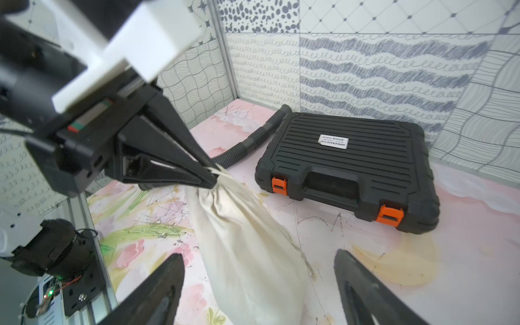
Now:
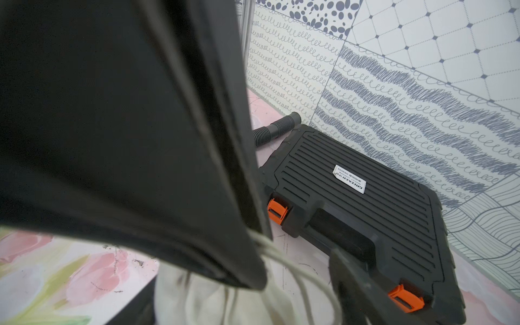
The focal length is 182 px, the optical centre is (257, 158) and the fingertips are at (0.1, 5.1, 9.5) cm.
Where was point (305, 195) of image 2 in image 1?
[296, 166]
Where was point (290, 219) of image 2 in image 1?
[290, 188]
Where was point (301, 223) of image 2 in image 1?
[298, 187]
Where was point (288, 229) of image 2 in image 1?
[293, 196]
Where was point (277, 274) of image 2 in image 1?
[291, 230]
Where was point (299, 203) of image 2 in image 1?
[293, 173]
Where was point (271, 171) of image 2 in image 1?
[268, 158]
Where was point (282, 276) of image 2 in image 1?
[296, 229]
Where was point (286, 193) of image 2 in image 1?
[281, 170]
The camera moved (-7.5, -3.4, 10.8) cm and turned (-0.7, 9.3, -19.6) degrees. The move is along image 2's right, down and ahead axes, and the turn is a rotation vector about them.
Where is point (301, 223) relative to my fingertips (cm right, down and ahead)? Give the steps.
Same point in image 1: (298, 187)
Lens distortion: small
With the camera's turn undone = (298, 187) rotated by (0.7, -9.3, 19.6) degrees = (257, 191)
Parallax in x = 257 - 301 = -44 px
Pixels from centre = 257 - 257 = 0 px
Depth = (focal length · move right - pixels from centre · move ahead) / parallax = (182 · (-7.5) - 0 · 10.8) / (-44) = (-1365 - 0) / (-44) = -1365 / (-44) = 31.0 cm
Right of the camera ≈ 7.4 cm
Down from the camera ≈ 10.2 cm
From the fingertips = (right, down, depth) - fingertips = (7.4, 10.2, 31.0) - (0.1, 5.1, 9.5) = (7.3, 5.1, 21.5) cm
Between the fingers? no
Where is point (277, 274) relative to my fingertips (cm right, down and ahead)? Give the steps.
Same point in image 1: (291, 230)
Lens distortion: small
With the camera's turn undone = (291, 230) rotated by (0.7, -9.3, 19.6) degrees = (236, 229)
Parallax in y = 229 - 274 = -45 px
Pixels from centre = 229 - 158 = 71 px
Depth = (focal length · move down - pixels from centre · move ahead) / parallax = (182 · (-3.4) - 71 · 10.8) / (-45) = (-618.8 - 766.8) / (-45) = -1385.6 / (-45) = 30.8 cm
Right of the camera ≈ 3.4 cm
Down from the camera ≈ 18.3 cm
From the fingertips = (right, down, depth) - fingertips = (3.4, 18.3, 30.8) - (0.1, 5.1, 9.5) = (3.3, 13.2, 21.3) cm
Between the fingers? no
